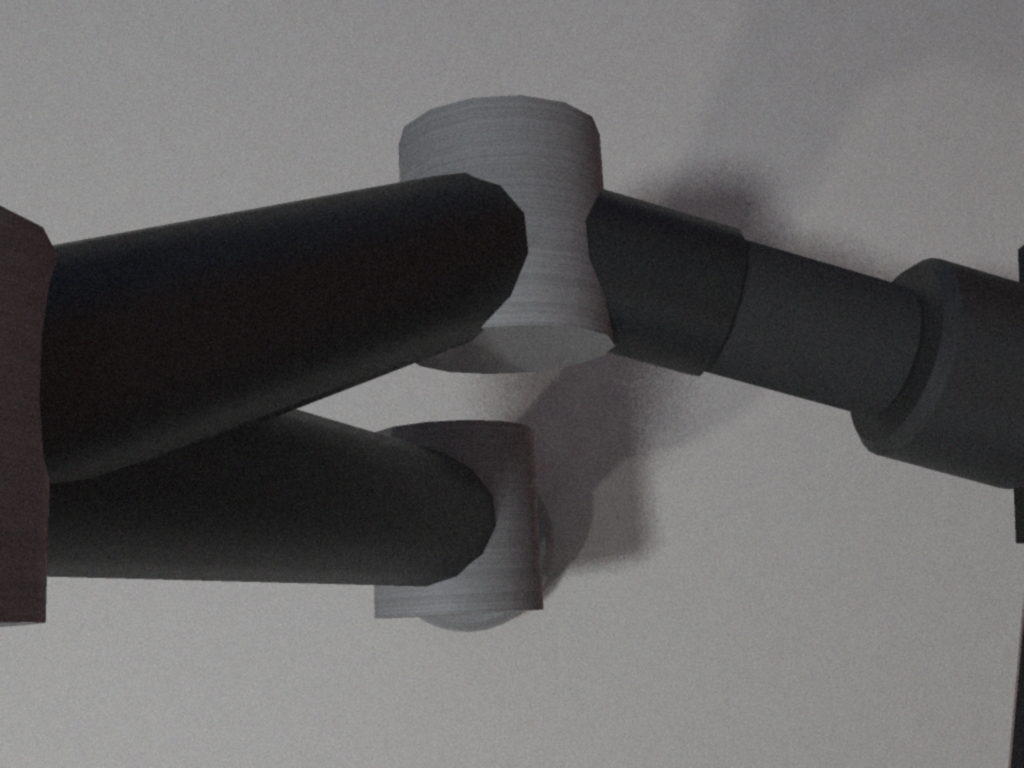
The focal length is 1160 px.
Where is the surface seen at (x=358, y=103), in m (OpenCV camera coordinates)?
(-0.084, -0.154, 0.636)

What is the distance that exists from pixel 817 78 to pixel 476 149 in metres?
0.367

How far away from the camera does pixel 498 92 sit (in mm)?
637

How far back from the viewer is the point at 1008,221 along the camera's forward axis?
0.621 meters

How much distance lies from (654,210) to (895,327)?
0.271 feet

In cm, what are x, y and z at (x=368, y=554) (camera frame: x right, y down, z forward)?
(-4.2, 5.0, 33.8)

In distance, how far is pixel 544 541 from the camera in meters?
0.552

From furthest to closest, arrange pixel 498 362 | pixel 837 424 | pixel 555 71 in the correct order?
pixel 555 71 → pixel 837 424 → pixel 498 362

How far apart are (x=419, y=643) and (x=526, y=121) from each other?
321 millimetres

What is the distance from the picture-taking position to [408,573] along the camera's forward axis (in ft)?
1.224

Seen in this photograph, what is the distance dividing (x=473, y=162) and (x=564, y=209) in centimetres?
3.0

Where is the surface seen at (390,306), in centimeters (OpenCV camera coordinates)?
(-2.9, -1.9, 28.0)

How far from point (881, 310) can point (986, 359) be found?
0.111 ft

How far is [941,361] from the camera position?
1.141 ft

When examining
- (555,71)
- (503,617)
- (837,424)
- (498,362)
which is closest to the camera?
(498,362)

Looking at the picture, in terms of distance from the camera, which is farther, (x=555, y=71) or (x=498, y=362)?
(x=555, y=71)

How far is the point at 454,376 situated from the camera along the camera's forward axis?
60.4 cm

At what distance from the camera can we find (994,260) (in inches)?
24.29

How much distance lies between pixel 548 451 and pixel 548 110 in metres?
0.281

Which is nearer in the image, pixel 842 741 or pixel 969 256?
pixel 842 741

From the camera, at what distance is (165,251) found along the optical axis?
236 mm

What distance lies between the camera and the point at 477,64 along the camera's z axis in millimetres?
640

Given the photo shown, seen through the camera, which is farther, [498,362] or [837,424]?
[837,424]
